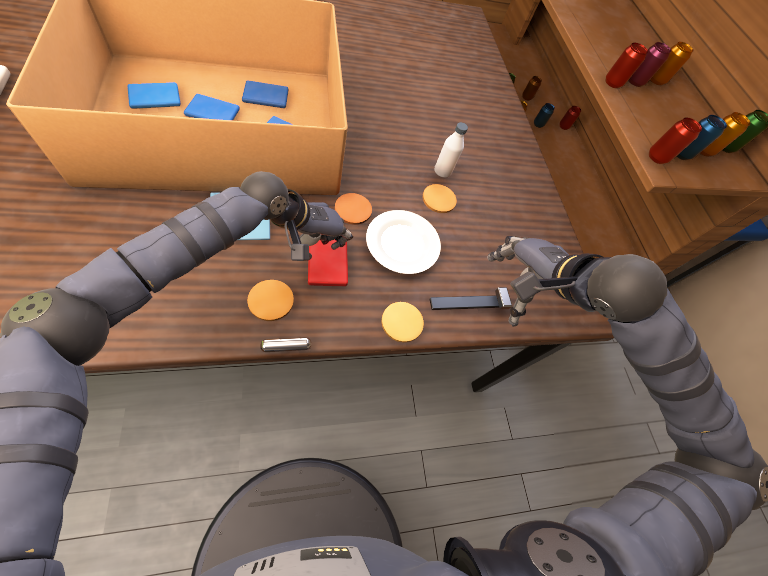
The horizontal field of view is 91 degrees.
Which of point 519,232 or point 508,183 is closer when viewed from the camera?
point 519,232

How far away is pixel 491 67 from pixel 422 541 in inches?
64.23

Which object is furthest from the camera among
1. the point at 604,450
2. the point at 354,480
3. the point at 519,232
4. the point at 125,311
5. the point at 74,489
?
the point at 604,450

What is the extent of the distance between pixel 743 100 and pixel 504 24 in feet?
4.478

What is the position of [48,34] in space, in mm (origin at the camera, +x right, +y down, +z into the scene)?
(-661, -500, 748)

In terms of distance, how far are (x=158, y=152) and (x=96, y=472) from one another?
3.416 ft

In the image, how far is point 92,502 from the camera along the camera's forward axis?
1.142 metres

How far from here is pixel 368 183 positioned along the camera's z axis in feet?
3.196

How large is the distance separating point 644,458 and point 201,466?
65.98 inches

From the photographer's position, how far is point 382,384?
147.1 cm

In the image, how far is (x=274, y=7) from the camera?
3.132 ft

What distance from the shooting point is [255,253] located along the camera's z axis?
0.821 meters

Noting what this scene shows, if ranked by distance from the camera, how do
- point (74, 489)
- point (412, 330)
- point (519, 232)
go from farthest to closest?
1. point (74, 489)
2. point (519, 232)
3. point (412, 330)

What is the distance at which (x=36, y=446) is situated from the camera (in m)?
0.330

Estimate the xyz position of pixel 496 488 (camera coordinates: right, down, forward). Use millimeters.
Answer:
(407, 726, 1374)

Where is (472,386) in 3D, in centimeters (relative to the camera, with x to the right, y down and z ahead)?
(35.5, 39.5, 152.3)

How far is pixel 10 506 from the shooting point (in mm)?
299

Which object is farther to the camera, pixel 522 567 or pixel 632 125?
pixel 632 125

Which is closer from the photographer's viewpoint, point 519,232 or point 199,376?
point 519,232

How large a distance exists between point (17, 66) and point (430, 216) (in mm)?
1086

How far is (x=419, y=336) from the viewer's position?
803 millimetres

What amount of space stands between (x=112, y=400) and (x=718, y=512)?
5.072 ft

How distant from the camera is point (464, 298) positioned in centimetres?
85.9
